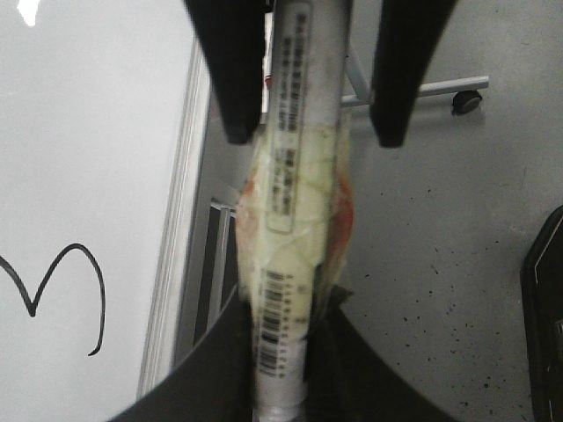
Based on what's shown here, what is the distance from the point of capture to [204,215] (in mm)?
348

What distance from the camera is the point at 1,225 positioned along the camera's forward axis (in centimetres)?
23.7

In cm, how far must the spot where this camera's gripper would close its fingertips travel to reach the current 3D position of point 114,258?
18.3

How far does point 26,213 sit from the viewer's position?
0.245 metres

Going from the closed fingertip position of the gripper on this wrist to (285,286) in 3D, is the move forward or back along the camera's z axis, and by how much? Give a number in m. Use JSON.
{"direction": "back", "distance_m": 0.028}

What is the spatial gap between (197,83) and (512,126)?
36.68 inches

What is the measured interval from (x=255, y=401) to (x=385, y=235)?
1.008m

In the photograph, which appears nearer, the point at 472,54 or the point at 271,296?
the point at 271,296

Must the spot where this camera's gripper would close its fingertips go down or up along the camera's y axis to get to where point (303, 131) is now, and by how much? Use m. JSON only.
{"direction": "up", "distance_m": 0.044}

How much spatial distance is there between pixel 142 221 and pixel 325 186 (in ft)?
0.730

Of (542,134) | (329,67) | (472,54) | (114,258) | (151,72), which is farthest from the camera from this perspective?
(472,54)

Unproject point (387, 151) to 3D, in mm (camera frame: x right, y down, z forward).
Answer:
(274, -109, 1130)

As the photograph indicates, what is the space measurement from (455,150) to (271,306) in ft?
3.517

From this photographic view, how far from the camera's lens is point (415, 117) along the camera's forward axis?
1.131 meters

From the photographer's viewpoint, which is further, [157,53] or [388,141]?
[157,53]

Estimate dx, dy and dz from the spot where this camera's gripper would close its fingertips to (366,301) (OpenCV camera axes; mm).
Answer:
(201, 223, 918)

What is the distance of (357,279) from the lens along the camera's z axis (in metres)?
1.058

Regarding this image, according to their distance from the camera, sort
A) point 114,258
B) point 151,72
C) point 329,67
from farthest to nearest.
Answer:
point 151,72
point 114,258
point 329,67

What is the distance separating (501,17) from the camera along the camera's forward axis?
1.121m

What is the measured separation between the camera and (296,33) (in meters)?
0.076

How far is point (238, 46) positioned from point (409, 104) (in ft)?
0.108

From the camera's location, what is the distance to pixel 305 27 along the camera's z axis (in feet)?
0.248

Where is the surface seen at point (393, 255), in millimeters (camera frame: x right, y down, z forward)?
(268, 149, 1044)

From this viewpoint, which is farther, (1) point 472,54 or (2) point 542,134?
(1) point 472,54

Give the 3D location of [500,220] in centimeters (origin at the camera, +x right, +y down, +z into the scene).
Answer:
(48.7, 6.0, 97.8)

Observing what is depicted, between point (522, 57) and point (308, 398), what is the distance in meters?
1.192

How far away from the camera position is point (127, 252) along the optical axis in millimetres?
273
